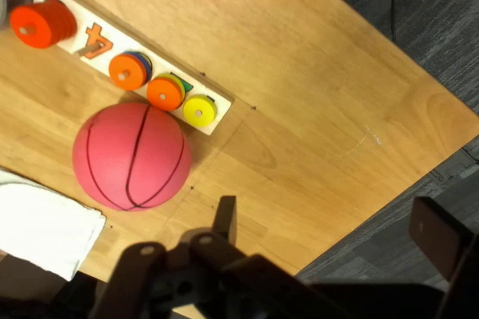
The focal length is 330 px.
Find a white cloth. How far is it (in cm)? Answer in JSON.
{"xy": [36, 224], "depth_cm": 50.7}
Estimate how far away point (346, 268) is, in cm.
191.9
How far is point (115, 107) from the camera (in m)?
0.33
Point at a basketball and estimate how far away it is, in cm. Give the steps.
Location: (131, 150)
Edge pixels: (113, 105), (148, 208)
Apparent size = sqrt((148 - 113)**2 + (208 - 105)**2) = 109 px
Real size ~ 10.8 cm
Depth = focal length * real size / apparent size = 330 * 10.8 / 109 = 32.7 cm
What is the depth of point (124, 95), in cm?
38.3
